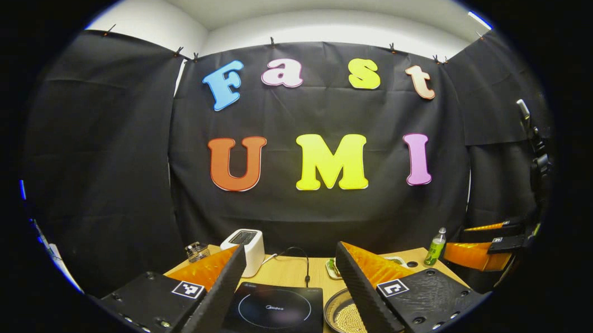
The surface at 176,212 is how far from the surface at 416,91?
160.1 cm.

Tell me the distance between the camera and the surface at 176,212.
82.5 cm.

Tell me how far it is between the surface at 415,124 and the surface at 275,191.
84.1 cm.

